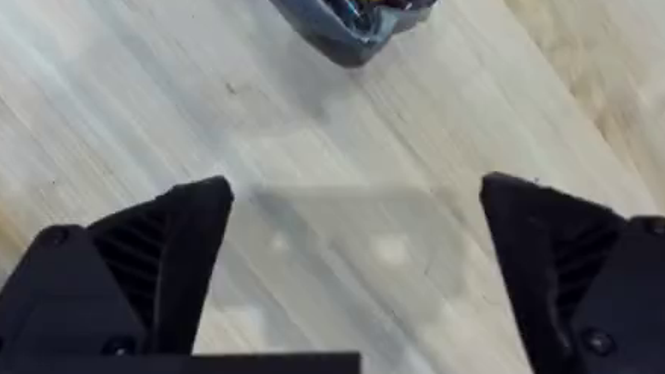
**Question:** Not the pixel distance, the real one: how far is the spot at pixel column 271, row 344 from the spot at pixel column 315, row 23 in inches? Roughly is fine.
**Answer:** 9 inches

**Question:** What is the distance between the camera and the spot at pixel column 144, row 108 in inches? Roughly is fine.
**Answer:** 16 inches

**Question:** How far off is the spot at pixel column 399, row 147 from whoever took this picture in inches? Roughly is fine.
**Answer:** 17 inches

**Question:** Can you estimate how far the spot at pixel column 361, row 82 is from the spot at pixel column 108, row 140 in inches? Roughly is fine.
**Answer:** 7 inches

